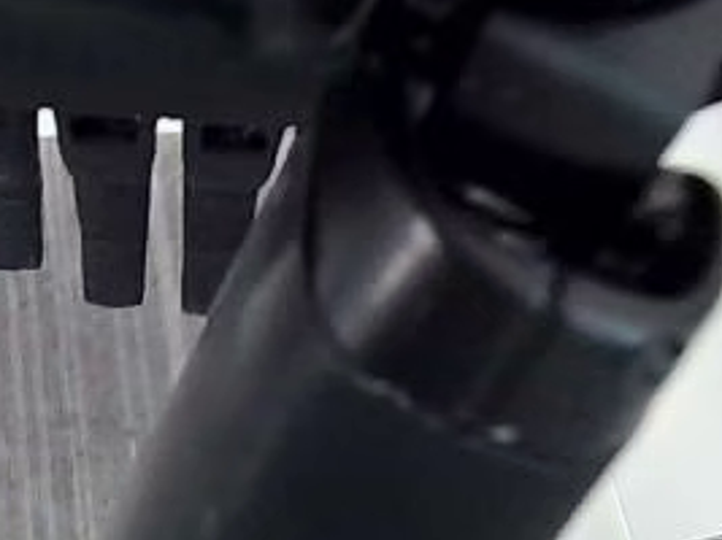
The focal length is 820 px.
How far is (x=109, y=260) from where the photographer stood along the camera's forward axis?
16.4 centimetres

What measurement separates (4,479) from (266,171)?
1.872 feet

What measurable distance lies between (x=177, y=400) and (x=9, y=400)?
1.989 ft

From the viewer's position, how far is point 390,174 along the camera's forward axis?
5.5cm

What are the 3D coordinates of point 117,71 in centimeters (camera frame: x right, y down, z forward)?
(-2.0, -1.7, 6.7)

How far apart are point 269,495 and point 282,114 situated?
0.033 m

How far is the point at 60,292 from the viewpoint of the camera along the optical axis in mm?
655

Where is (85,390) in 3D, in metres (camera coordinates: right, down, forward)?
(-0.220, 0.096, 0.628)

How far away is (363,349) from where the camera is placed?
54mm

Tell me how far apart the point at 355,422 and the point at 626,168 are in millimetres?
26

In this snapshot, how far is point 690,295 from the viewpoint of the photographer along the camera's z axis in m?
0.060

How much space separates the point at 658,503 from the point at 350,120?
0.579 meters

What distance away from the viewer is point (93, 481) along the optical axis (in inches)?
23.69

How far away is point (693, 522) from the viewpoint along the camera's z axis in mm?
547

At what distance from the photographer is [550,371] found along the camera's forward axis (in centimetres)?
5.6

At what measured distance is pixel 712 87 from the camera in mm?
63

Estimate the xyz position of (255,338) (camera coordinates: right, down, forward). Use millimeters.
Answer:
(-8, 5, 58)
